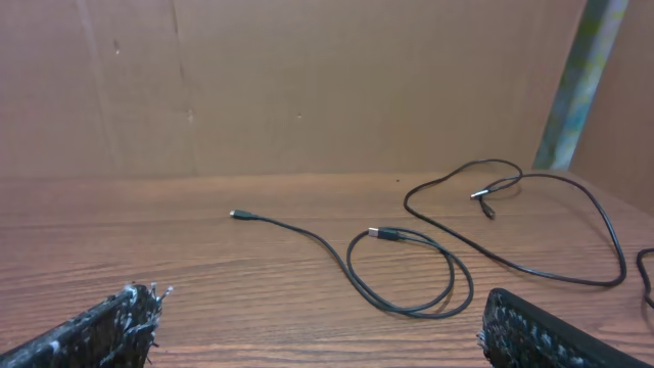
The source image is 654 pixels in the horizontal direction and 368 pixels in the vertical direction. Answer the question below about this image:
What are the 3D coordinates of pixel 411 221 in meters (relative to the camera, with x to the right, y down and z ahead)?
(0.128, 0.057, 0.486)

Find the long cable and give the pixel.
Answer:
(531, 221)

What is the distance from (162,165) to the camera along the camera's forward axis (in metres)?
0.618

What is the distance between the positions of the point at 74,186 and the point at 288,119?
397mm

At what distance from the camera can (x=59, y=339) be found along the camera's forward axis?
0.062 m

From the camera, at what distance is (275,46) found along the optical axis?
54.7 cm

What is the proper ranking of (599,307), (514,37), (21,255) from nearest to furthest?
(599,307) < (21,255) < (514,37)

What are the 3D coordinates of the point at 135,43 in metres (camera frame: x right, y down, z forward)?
(-0.305, -0.225, 0.532)

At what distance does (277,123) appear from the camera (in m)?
0.600

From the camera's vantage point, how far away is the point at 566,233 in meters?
0.459

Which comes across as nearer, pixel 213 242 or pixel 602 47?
pixel 213 242

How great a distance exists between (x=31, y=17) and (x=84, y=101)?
0.440 ft

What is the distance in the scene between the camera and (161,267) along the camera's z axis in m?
0.389

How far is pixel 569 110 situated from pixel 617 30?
0.150 metres

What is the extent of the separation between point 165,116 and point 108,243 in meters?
0.249

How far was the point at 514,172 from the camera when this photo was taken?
655mm

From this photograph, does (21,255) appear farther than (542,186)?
No

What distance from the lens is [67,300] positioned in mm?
340
